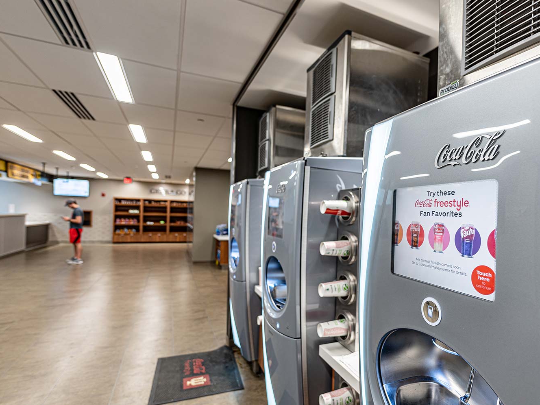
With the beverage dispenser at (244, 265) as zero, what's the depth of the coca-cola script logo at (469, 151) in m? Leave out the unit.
-2.19
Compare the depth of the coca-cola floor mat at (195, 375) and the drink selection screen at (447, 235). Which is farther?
coca-cola floor mat
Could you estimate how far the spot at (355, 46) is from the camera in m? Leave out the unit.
2.29
